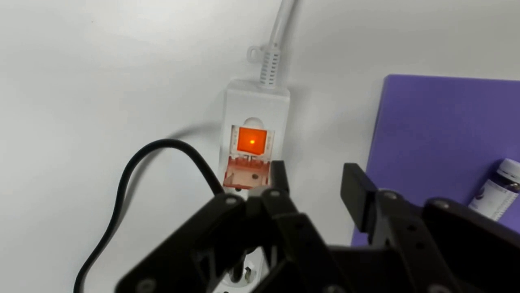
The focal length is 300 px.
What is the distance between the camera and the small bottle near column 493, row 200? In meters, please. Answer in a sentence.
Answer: The small bottle near column 493, row 200 lies at roughly 0.263 meters from the camera.
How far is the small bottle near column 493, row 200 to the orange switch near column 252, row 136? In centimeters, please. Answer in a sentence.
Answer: The actual distance between the small bottle near column 493, row 200 and the orange switch near column 252, row 136 is close to 22.0 centimeters.
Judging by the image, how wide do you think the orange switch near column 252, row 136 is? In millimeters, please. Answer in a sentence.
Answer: The orange switch near column 252, row 136 has a width of 22 millimeters.
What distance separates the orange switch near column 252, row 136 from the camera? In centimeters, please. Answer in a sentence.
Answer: The orange switch near column 252, row 136 has a depth from the camera of 23.8 centimeters.
